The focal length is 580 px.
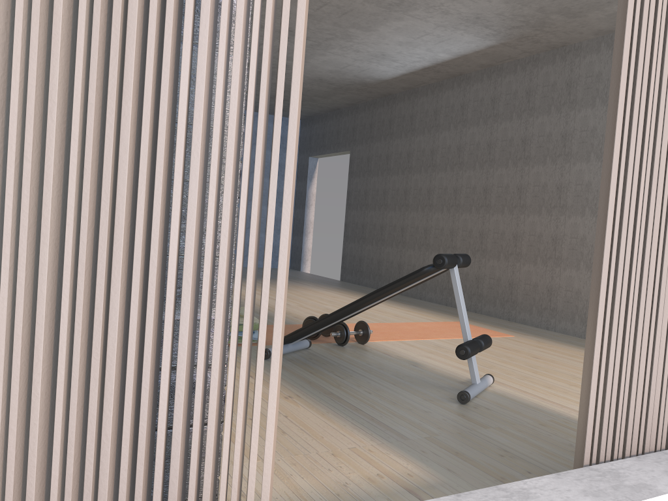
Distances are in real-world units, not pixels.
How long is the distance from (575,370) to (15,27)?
3.91m

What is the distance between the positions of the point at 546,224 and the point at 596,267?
4.36 meters

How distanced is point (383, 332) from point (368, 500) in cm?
302

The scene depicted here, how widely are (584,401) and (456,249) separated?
17.4 ft

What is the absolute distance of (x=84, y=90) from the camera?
35.9 inches

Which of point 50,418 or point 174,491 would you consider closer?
point 50,418

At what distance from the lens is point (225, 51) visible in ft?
3.30

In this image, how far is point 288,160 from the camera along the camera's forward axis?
1082 millimetres

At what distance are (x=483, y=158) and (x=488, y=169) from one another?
16cm

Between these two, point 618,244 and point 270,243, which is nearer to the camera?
point 270,243

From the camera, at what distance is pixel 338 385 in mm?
3106

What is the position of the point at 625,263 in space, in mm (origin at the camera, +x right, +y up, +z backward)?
(806, -35, -1600)

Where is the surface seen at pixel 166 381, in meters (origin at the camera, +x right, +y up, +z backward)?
(-0.29, -0.22, -1.00)

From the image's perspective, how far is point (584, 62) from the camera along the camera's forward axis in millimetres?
5423

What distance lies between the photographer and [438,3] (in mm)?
4819

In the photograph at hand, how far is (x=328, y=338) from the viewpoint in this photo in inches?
171

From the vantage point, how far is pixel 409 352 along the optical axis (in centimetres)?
409

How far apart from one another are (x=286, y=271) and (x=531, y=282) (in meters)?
5.19

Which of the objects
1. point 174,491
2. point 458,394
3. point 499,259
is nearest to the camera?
point 174,491

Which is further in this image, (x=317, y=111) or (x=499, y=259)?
(x=317, y=111)

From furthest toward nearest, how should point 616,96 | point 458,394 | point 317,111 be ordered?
point 317,111 → point 458,394 → point 616,96

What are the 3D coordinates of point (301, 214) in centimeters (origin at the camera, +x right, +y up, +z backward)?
(-60, 65, -1052)

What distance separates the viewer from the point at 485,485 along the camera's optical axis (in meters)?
1.99
